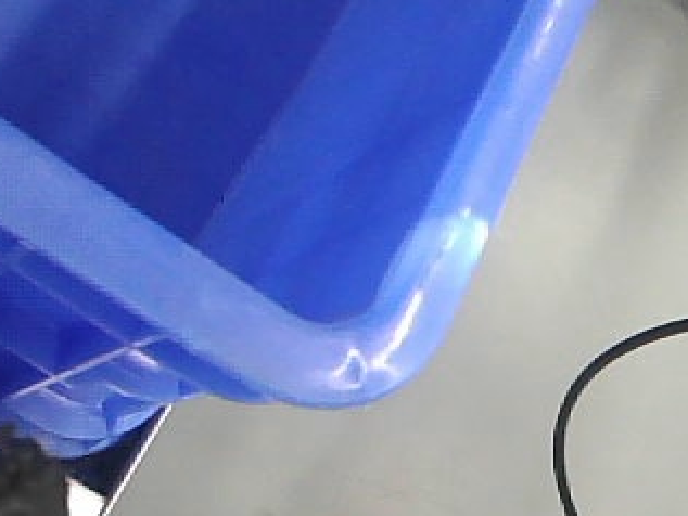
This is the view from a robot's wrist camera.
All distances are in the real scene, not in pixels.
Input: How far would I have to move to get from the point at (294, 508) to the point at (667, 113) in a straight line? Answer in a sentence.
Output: The distance is about 31.2 inches.
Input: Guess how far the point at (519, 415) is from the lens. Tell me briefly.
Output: Approximately 48.5 inches.
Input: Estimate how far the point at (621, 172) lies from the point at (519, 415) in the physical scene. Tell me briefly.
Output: 15.3 inches or so.
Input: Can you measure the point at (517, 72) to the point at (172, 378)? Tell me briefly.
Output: roughly 3.7 inches
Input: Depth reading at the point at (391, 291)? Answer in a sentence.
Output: The point at (391, 291) sits about 7.4 inches away.
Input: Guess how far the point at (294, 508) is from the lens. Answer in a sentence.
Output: It's about 42.6 inches away.
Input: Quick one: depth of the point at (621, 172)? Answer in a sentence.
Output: Its depth is about 55.6 inches.
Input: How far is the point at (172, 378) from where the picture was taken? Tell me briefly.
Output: Maybe 8.6 inches.
